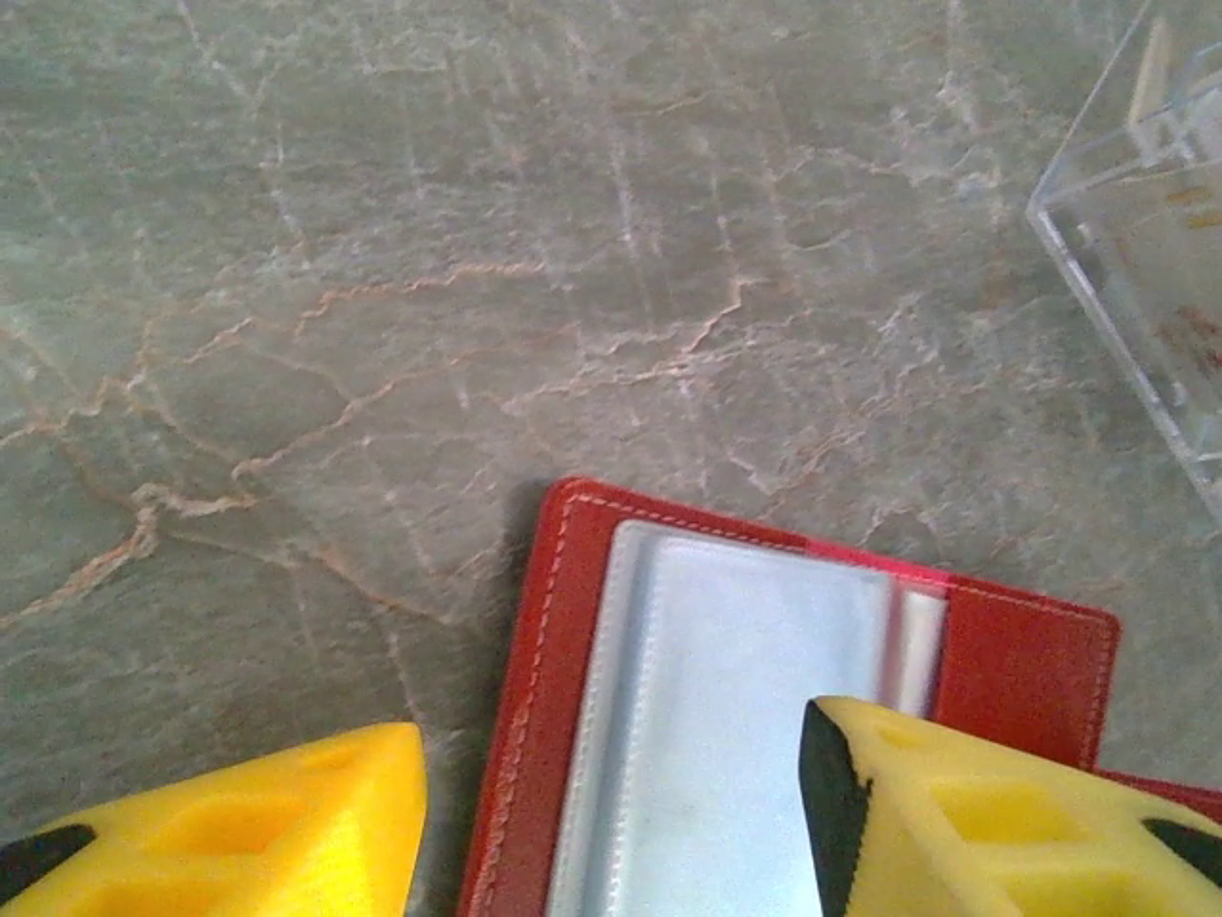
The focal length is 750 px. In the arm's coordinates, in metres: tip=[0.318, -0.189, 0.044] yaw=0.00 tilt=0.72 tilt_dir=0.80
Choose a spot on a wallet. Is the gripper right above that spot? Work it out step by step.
Wallet: at (673, 619)
Spot straight below the gripper: (525, 691)
Error right in the picture ≈ 0.026 m
Error up in the picture ≈ 0.009 m
Picture right, in the arm's axes = (cos(yaw), sin(yaw)) = (cos(0.00), sin(0.00)) = (1.000, 0.000)
Picture up, in the arm's axes = (-sin(yaw), cos(yaw)) = (0.000, 1.000)
Move = error right × picture right + error up × picture up = 0.026 × (1.000, 0.000) + 0.009 × (0.000, 1.000) = (0.026, 0.009) m
Target = tip + move = (0.318, -0.189) + (0.026, 0.009) = (0.344, -0.180) m
Length of the move = √(0.026² + 0.009²) = 0.028 m
Lined up (within 0.02 m)? 0.028 ≥ 0.02, so no
